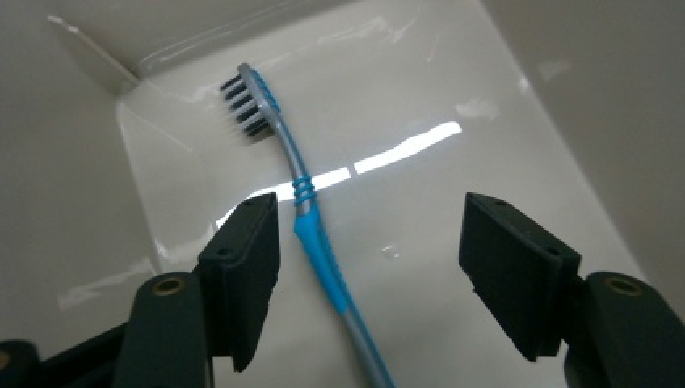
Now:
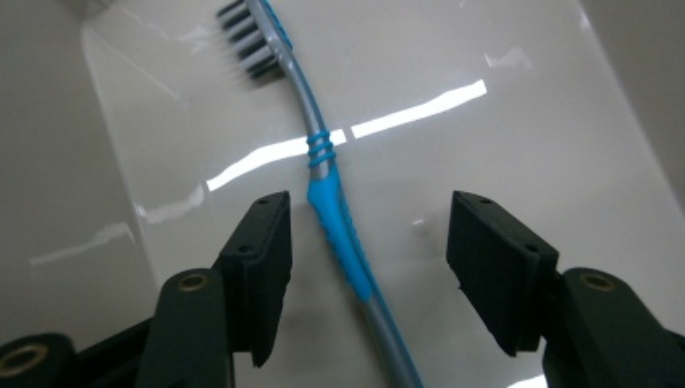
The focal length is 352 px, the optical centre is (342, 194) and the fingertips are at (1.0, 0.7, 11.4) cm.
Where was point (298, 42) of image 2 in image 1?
[285, 106]
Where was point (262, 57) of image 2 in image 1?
[256, 119]
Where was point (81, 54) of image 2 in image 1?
[116, 123]
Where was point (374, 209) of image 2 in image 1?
[350, 238]
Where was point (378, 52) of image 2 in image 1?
[352, 109]
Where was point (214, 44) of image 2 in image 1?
[218, 110]
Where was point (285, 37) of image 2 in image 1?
[274, 104]
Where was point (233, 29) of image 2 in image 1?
[233, 99]
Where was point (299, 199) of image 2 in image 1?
[287, 233]
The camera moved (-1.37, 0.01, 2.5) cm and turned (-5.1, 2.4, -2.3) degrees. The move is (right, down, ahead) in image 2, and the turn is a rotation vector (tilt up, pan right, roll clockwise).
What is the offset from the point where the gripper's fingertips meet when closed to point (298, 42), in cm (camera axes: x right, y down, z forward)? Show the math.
In image 1: (285, 106)
Lens distortion: small
Corrected for the turn = (285, 106) rotated by (5.1, -2.4, 2.3) degrees = (272, 68)
Shift in x = 272 - 298 = -26 px
Pixels from centre = 272 - 342 = -70 px
Depth = (focal length * move right - pixels from centre * move ahead) / shift = (352 * (-1.37) - (-70) * 2.5) / (-26) = (-482.24 - (-175)) / (-26) = -307.24 / (-26) = 11.8 cm
Right of the camera = (x - centre x) * depth / focal length = (298 - 342) * 11.8 / 352 = -1.5 cm
Down from the camera = (y - centre y) * depth / focal length = (42 - 194) * 11.8 / 352 = -5.1 cm
Offset = (right, down, depth) - fingertips = (-1.5, -5.1, 11.8) - (1.0, 0.7, 11.4) = (-2.5, -5.8, 0.4) cm
If I closed now, would that point be between the fingertips? no
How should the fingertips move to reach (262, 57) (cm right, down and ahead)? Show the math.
In image 1: (256, 119)
Lens distortion: small
Corrected for the turn = (256, 119) rotated by (5.1, -2.4, 2.3) degrees = (242, 81)
Shift in y = 81 - 57 = 24 px
Pixels from centre = 81 - 194 = -113 px
Depth = (focal length * move down - pixels from centre * move ahead) / shift = (352 * 0.01 - (-113) * 2.5) / 24 = (3.52 - (-282.5)) / 24 = 286.02 / 24 = 11.9 cm
Right of the camera = (x - centre x) * depth / focal length = (262 - 342) * 11.9 / 352 = -2.7 cm
Down from the camera = (y - centre y) * depth / focal length = (57 - 194) * 11.9 / 352 = -4.6 cm
Offset = (right, down, depth) - fingertips = (-2.7, -4.6, 11.9) - (1.0, 0.7, 11.4) = (-3.7, -5.3, 0.5) cm
If I closed now, would that point be between the fingertips? no
